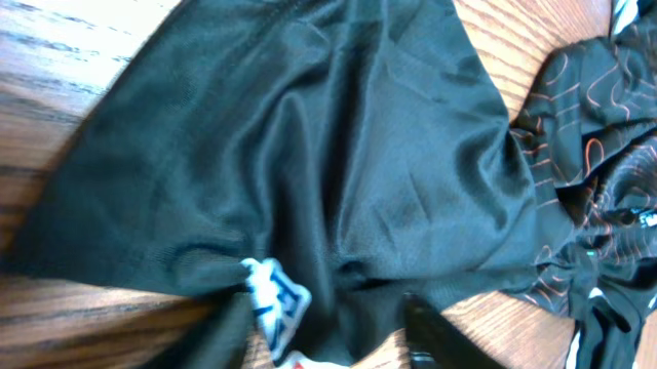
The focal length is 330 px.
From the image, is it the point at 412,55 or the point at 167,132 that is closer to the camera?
the point at 167,132

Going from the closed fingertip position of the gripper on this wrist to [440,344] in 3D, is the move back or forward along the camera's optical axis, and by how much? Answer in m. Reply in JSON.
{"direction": "back", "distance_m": 0.033}

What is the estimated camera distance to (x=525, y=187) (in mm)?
175

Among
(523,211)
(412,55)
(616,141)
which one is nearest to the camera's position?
(412,55)

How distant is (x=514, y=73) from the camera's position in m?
0.21

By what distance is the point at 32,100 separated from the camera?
6.6cm

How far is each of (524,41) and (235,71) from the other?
21.3 cm

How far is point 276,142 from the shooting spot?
0.328ft

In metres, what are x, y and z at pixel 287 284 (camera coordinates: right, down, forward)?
(-0.013, 0.031, 0.104)

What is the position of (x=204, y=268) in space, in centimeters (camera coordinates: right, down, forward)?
(-3.3, 2.2, 8.9)

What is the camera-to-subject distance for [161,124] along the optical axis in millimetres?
80

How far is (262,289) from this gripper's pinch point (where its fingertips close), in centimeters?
2.0

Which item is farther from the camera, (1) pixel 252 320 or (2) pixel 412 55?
(2) pixel 412 55

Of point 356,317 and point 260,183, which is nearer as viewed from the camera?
point 260,183

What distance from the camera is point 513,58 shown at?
211mm

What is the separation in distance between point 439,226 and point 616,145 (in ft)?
0.89

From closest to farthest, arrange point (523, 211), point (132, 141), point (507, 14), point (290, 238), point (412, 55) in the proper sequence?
point (132, 141)
point (290, 238)
point (412, 55)
point (523, 211)
point (507, 14)

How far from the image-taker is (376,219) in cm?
12.7

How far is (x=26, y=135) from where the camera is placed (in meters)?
0.07

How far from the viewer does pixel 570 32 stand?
27.8 cm

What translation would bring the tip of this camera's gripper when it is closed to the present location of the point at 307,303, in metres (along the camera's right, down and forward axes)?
(-0.006, 0.004, 0.010)

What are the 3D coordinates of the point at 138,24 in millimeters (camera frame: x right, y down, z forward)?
(-45, -38, 77)

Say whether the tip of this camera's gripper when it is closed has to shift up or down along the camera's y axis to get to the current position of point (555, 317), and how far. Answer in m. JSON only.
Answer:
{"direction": "down", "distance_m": 0.091}

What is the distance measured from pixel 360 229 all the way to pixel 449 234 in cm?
5.2

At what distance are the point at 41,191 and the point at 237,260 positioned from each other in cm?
4.7

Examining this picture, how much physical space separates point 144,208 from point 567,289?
1.108ft
